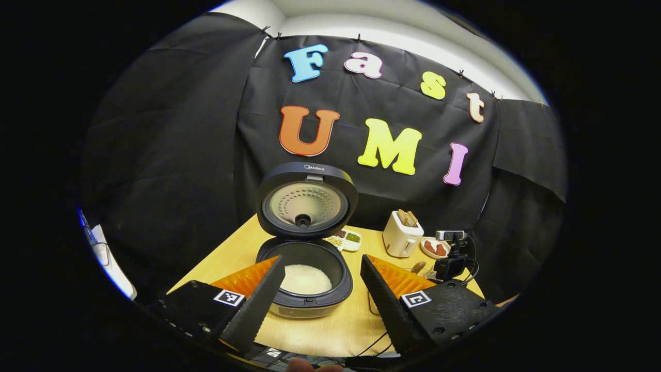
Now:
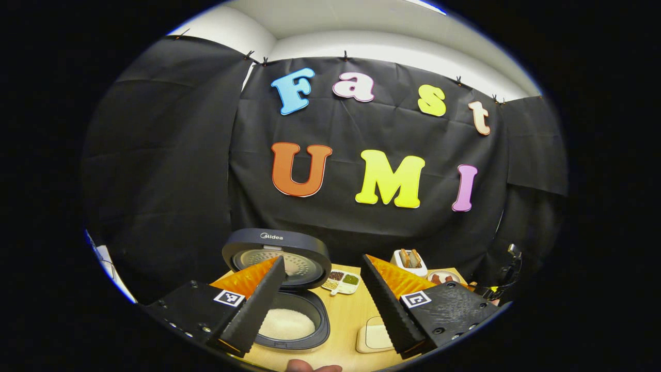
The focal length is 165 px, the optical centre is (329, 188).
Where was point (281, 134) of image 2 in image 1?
[291, 98]
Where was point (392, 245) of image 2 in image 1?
[390, 207]
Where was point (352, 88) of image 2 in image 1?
[362, 65]
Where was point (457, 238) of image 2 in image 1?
[447, 209]
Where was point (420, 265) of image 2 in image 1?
[416, 226]
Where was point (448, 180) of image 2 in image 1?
[441, 154]
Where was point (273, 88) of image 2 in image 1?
[286, 59]
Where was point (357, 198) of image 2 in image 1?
[359, 160]
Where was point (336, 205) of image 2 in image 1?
[339, 165]
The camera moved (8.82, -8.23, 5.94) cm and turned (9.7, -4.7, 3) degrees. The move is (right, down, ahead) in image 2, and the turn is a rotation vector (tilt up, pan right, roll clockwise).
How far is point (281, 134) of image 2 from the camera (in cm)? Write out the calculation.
Match in image 1: (291, 98)
Lens distortion: too large to triangulate
Depth by eye ≈ 80.0 cm
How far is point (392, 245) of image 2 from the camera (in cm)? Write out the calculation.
Match in image 1: (390, 207)
Lens distortion: too large to triangulate
Depth by eye ≈ 76.0 cm
